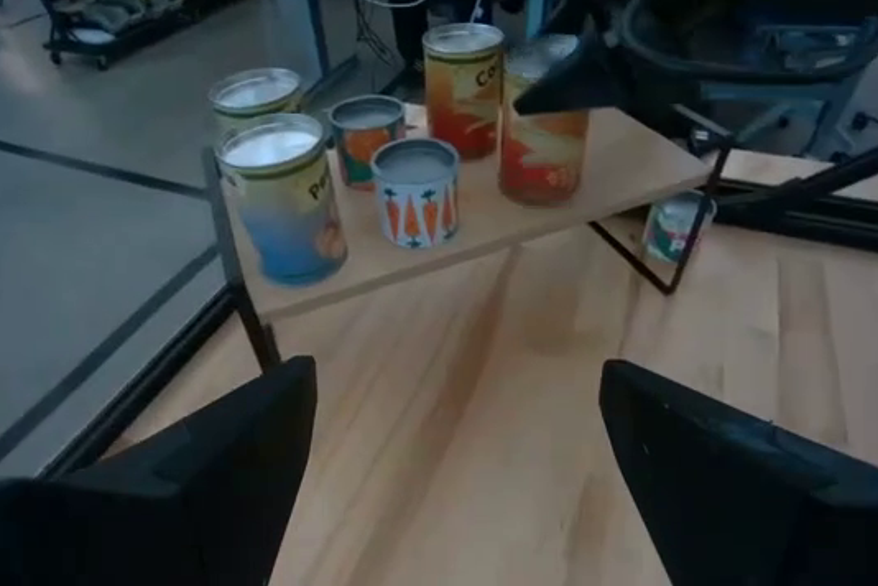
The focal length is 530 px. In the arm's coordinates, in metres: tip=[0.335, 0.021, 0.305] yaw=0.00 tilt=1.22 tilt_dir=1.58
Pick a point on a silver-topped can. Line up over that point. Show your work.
Silver-topped can: at (415, 162)
Spot straight below the gripper: below the picture
Error right in the picture ~ -0.018 m
Error up in the picture ~ 0.292 m
Picture right, in the arm's axes = (cos(yaw), sin(yaw)) = (cos(0.00), sin(0.00)) = (1.000, 0.000)
Picture up, in the arm's axes = (-sin(yaw), cos(yaw)) = (0.000, 1.000)
Move = error right * picture right + error up * picture up = -0.018 * (1.000, 0.000) + 0.292 * (0.000, 1.000) = (-0.018, 0.292) m
Goal = tip + move = (0.335, 0.021) + (-0.018, 0.292) = (0.317, 0.313) m
Distance to move = sqrt((-0.018)**2 + 0.292**2) = 0.293 m
Lined up before moving (within 0.02 m)? 0.293 >= 0.02, so no
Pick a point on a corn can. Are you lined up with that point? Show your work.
Corn can: at (543, 137)
Spot straight below the gripper: below the picture
Error right in the picture ~ 0.075 m
Error up in the picture ~ 0.298 m
Picture right, in the arm's axes = (cos(yaw), sin(yaw)) = (cos(0.00), sin(0.00)) = (1.000, 0.000)
Picture up, in the arm's axes = (-sin(yaw), cos(yaw)) = (0.000, 1.000)
Move = error right * picture right + error up * picture up = 0.075 * (1.000, 0.000) + 0.298 * (0.000, 1.000) = (0.075, 0.298) m
Goal = tip + move = (0.335, 0.021) + (0.075, 0.298) = (0.410, 0.319) m
Distance to move = sqrt(0.075**2 + 0.298**2) = 0.307 m
Lined up (within 0.02 m)? 0.307 >= 0.02, so no
